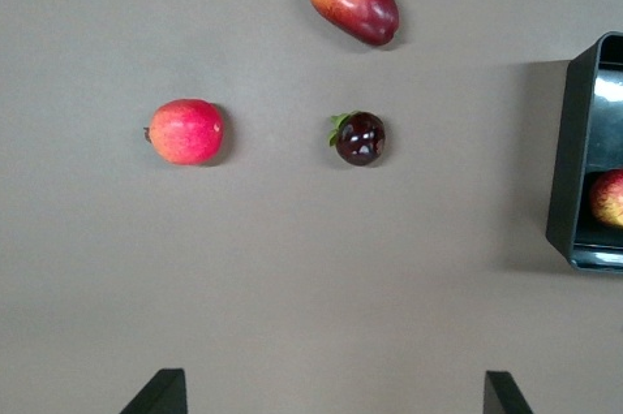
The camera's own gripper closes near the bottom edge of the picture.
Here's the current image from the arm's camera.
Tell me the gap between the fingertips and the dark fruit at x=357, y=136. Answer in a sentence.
The distance from the fingertips to the dark fruit at x=357, y=136 is 16.5 in.

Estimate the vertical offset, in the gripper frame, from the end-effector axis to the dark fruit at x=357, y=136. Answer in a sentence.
The up/down move of the end effector in its own frame that lines it up with the dark fruit at x=357, y=136 is 4.1 in up.

